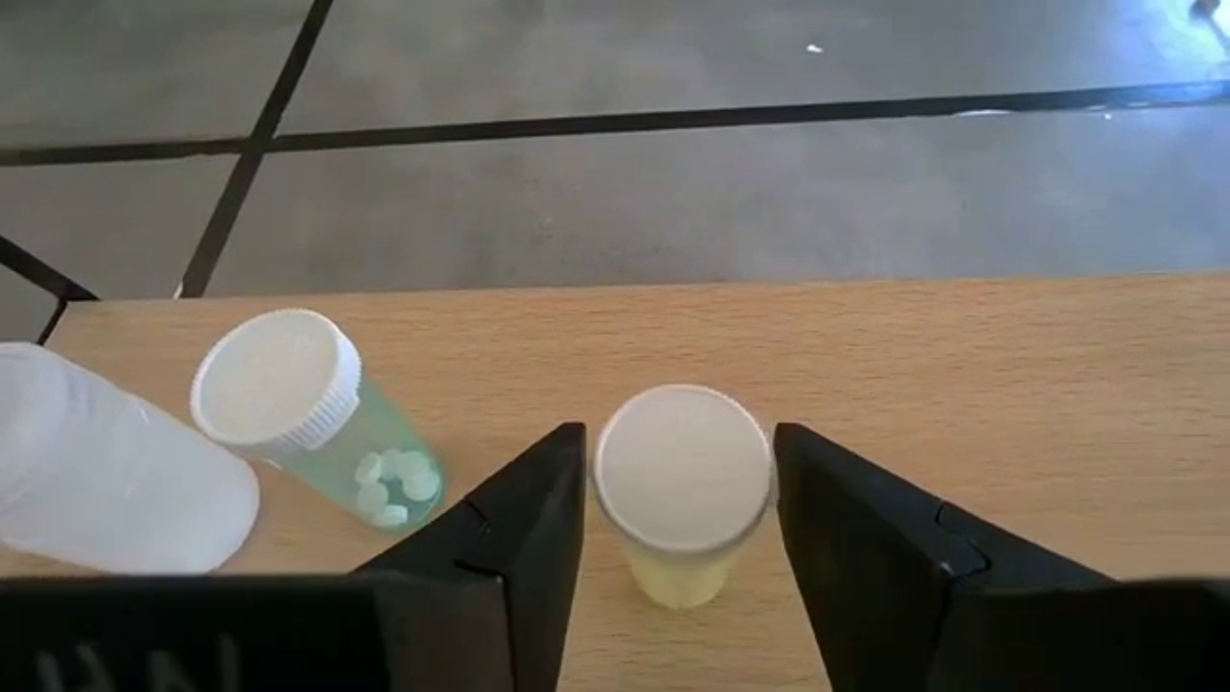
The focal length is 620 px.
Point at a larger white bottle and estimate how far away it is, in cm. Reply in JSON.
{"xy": [97, 479], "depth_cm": 11.7}
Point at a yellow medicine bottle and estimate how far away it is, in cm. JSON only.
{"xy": [685, 504], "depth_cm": 9.2}
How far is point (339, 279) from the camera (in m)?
1.482
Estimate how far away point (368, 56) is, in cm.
201.3
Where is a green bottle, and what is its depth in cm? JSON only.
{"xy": [316, 416], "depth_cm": 10.1}
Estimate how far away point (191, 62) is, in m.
2.064
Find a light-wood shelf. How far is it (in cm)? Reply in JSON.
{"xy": [1000, 366], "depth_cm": 16.3}
